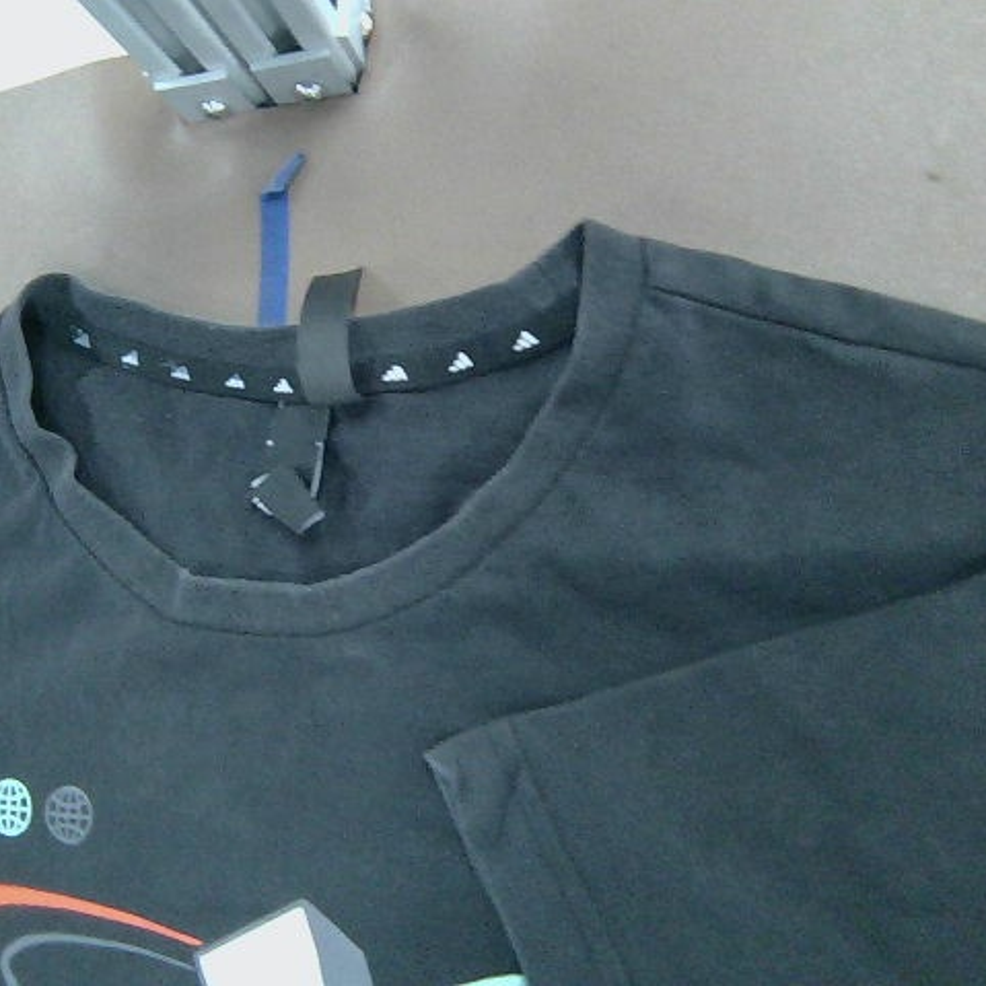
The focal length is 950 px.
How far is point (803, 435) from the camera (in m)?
0.24
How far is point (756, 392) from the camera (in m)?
0.25
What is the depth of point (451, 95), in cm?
29.1
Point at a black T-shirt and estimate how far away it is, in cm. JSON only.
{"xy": [622, 686], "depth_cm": 24.6}
